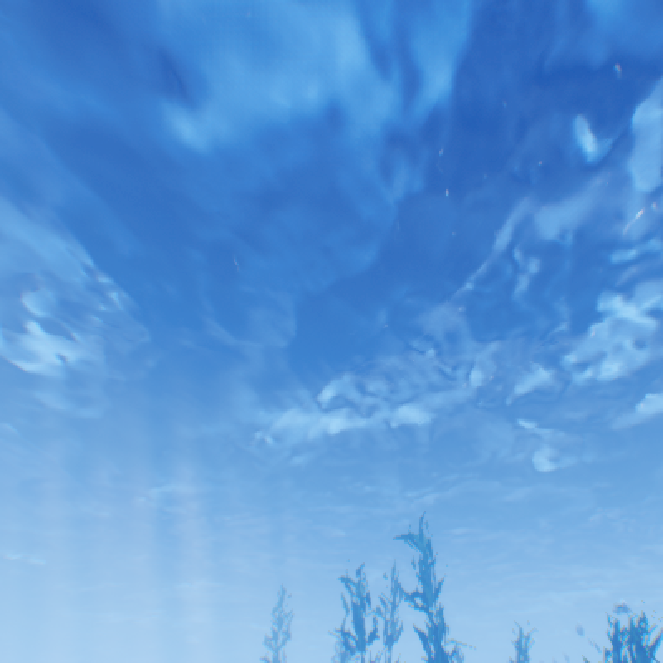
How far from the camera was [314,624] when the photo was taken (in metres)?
45.6

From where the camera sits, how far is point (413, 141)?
32.9 feet

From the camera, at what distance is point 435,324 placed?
13.9m

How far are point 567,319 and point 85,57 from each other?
37.7 ft

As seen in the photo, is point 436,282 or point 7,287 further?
point 7,287

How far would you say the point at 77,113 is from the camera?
34.8ft

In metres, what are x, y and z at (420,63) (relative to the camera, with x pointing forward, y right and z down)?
(8.97, 1.54, -4.42)

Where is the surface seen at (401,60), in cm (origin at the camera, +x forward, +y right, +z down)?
(898, 123, -446)

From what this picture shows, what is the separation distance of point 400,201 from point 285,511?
18.3 metres

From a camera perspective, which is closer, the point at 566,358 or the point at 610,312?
the point at 610,312

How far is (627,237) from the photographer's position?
1100 cm

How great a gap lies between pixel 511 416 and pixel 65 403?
1478cm

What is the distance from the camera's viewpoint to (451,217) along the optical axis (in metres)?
11.2

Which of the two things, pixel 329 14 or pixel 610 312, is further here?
pixel 610 312

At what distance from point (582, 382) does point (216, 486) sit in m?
15.8

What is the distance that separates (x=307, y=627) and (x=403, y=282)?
1733 inches

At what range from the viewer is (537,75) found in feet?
28.9

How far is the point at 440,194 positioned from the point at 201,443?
539 inches

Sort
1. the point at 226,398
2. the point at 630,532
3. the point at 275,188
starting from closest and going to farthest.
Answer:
the point at 275,188, the point at 226,398, the point at 630,532

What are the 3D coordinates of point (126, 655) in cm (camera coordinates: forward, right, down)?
(6414, -2344, 3813)

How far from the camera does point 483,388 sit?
52.3 ft

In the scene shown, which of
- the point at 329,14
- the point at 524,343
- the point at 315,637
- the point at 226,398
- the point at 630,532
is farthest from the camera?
the point at 315,637

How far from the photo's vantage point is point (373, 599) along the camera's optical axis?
37.6 meters
